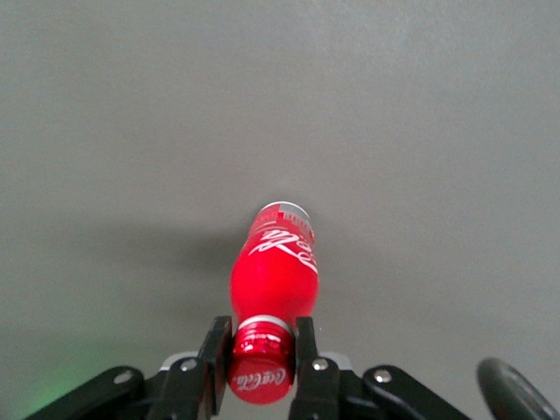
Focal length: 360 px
Input: How much distance separates the camera from the surface at [71, 318]? A rough figure will do.
Output: 0.35 meters
Input: The surface at [276, 39] and the surface at [330, 296]: which one is nearer to the camera?
Output: The surface at [276, 39]
Input: Calculate the distance from the surface at [316, 67] to the surface at [330, 296]. A rough figure will do.
Output: 0.21 meters
Input: Find the depth of the surface at [316, 67]. A rough figure will do.
Output: 0.30 meters
Input: Give me the range from the camera to the surface at [148, 229]. A rough figure will do.
Output: 0.33 meters
Input: Distance, the surface at [276, 39] to the surface at [71, 318]? A rough figure will do.
Output: 0.33 meters
Input: Tell me which of the surface at [222, 14] and the surface at [513, 300] sits nearer to the lens.
Output: The surface at [222, 14]
